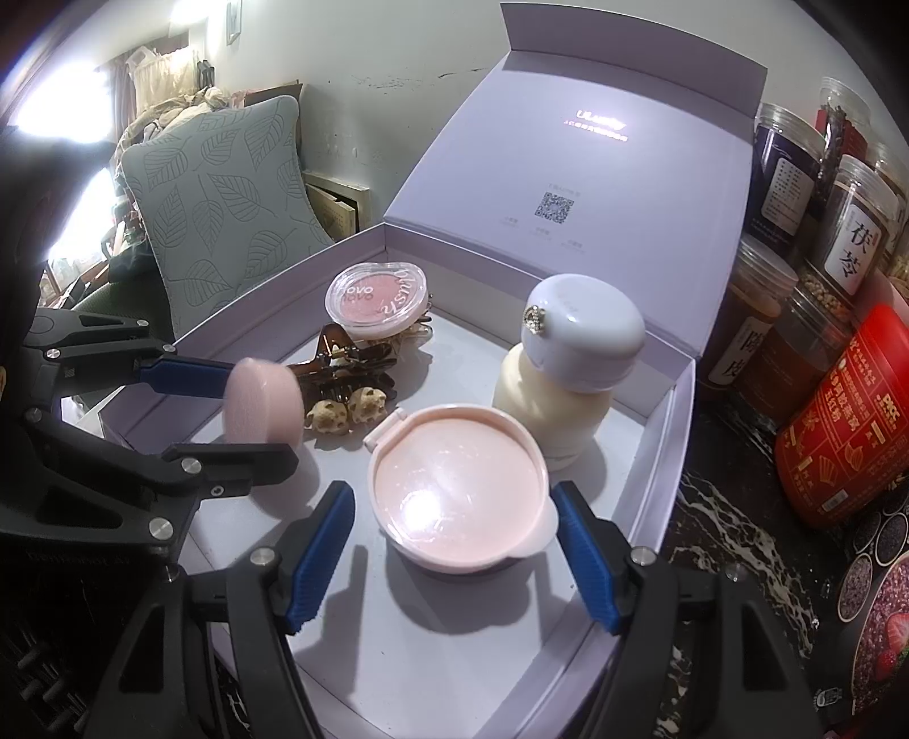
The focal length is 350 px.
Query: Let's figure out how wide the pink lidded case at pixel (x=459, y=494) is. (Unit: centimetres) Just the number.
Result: 5.8
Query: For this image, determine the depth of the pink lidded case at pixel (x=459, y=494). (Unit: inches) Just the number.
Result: 4.3
